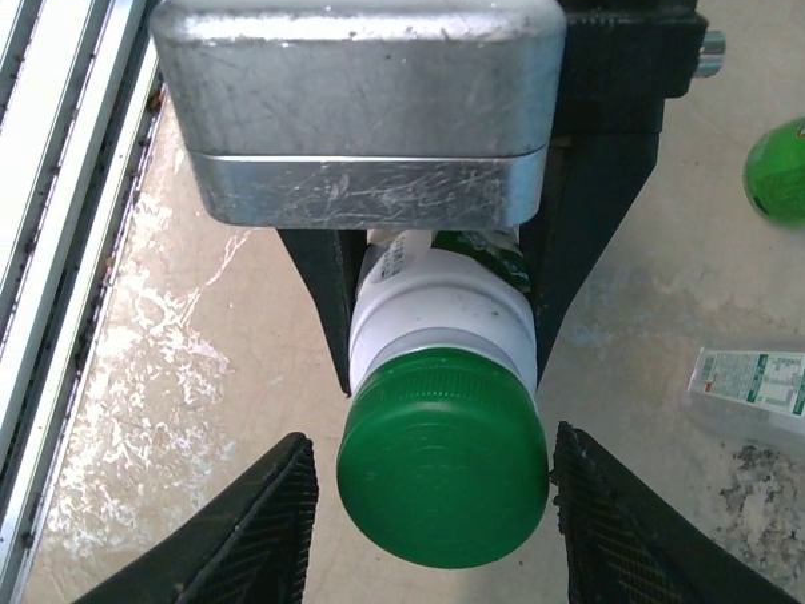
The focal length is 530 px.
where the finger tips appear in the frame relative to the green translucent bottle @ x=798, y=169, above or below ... below
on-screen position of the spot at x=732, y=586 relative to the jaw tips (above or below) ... below
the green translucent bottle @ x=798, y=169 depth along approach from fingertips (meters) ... 0.231
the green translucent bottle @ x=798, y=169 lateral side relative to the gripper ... right
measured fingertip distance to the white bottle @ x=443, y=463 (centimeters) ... 0.5
